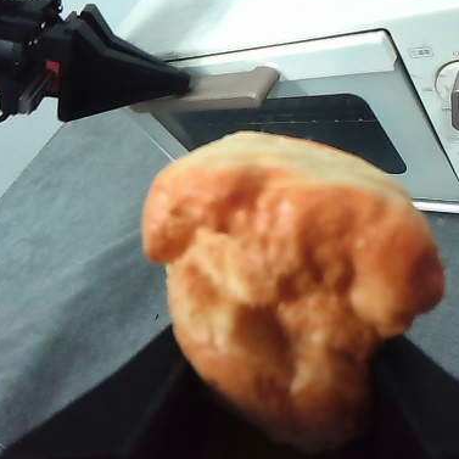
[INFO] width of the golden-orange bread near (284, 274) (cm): 4.3
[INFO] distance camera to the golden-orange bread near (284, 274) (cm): 7.9
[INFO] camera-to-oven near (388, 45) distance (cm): 30.2
